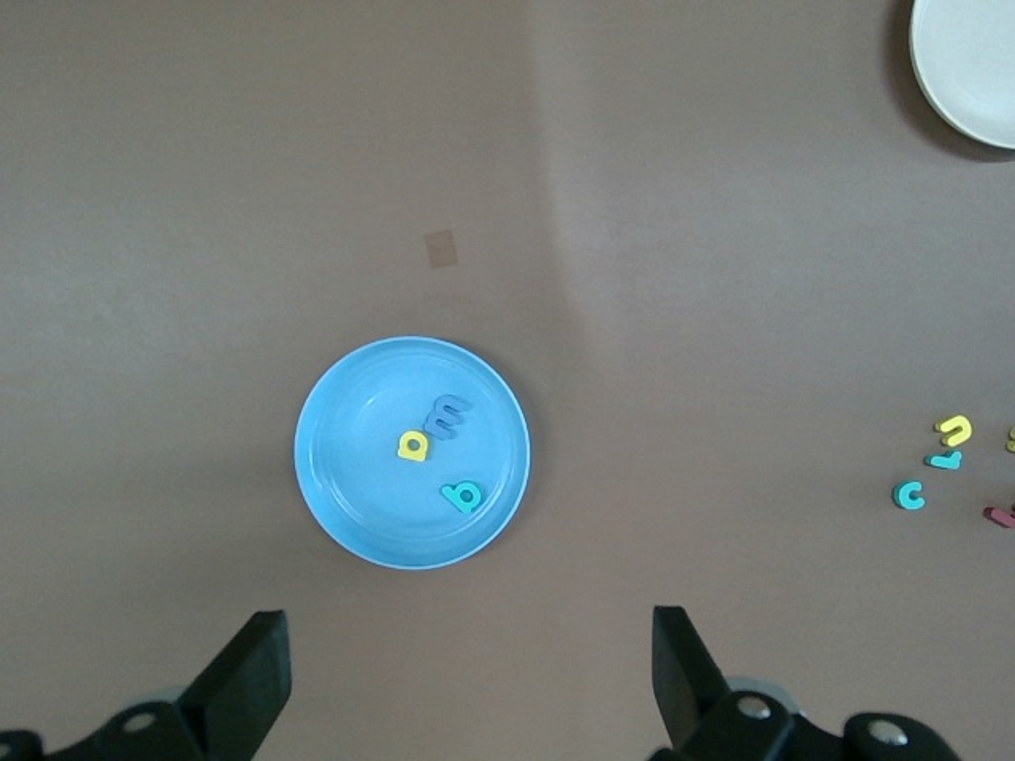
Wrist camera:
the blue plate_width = 20 centimeters
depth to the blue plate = 54 centimeters
